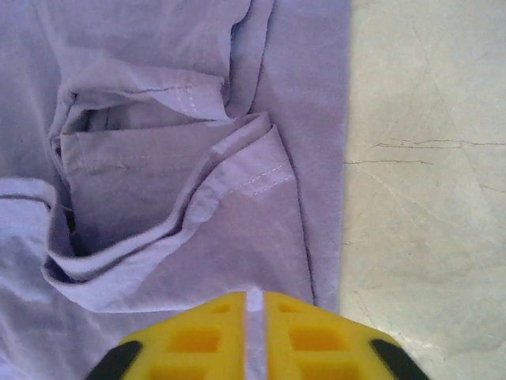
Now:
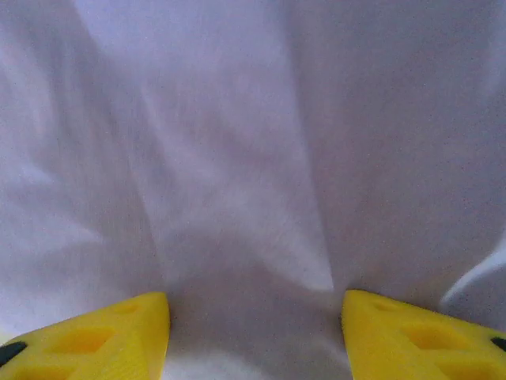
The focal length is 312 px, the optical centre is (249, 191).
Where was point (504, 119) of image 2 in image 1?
out of view
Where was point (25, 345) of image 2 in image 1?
on the gripper
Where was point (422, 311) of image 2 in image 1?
on the gripper
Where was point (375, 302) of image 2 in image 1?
on the gripper
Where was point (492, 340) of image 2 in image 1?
on the gripper
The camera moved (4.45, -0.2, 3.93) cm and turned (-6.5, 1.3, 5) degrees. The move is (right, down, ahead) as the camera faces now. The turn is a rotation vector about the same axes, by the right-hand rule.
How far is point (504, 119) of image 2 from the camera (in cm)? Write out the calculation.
In image 1: out of view, so can't triangulate
Depth by eye ≈ 7.0 cm
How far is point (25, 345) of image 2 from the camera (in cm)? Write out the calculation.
In image 1: it moves with the camera, so can't triangulate
Depth by eye ≈ 6.3 cm
